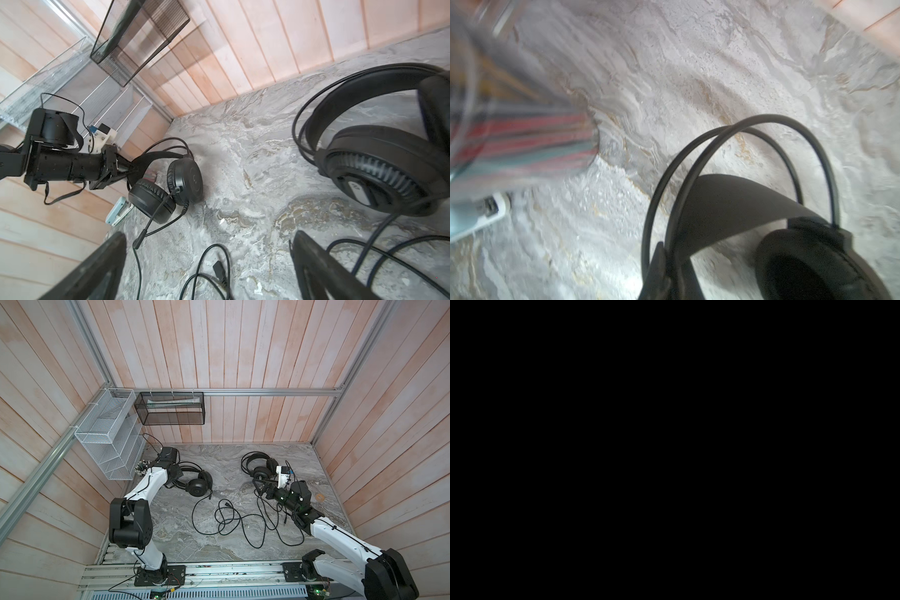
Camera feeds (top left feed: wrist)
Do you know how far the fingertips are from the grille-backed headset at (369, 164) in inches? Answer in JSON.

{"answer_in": 7}

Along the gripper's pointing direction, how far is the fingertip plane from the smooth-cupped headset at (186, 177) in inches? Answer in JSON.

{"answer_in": 8}

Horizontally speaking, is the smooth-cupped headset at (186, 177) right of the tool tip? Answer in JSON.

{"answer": false}

